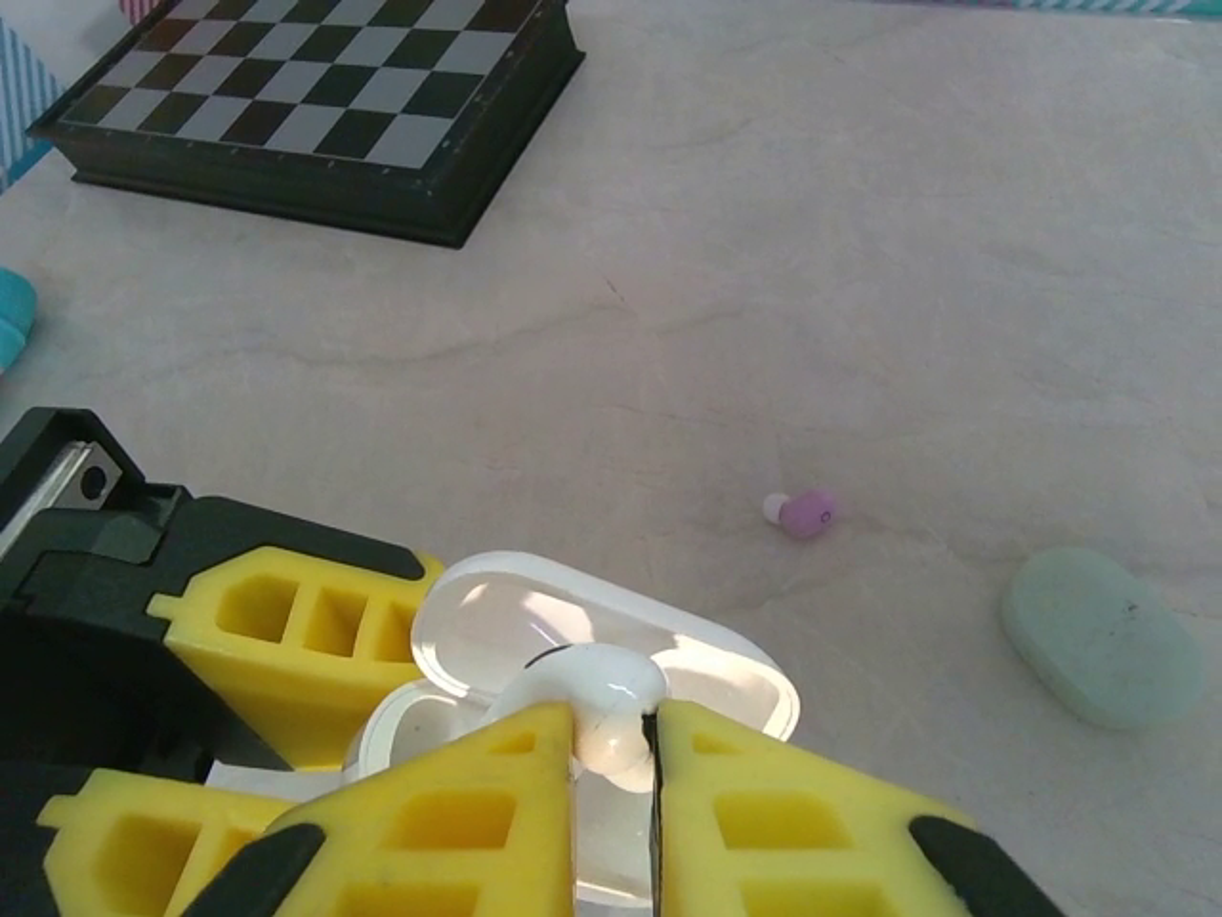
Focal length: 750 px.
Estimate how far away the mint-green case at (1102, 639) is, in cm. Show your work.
Real span ≈ 4.5 cm
Endpoints: (1050, 692), (1151, 590)
Span in pixels = √((1151 - 1050)² + (692 - 590)²) = 144 px
Distance = focal length · real span / span in pixels = 750 · 4.5 / 144 = 23.4 cm
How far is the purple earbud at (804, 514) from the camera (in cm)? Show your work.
Real span ≈ 2.7 cm
Endpoints: (765, 519), (835, 511)
Span in pixels = √((835 - 765)² + (519 - 511)²) = 70 px
Distance = focal length · real span / span in pixels = 750 · 2.7 / 70 = 28.9 cm
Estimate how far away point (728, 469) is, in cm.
32.2
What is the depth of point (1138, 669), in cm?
22.8
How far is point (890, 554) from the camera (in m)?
0.29
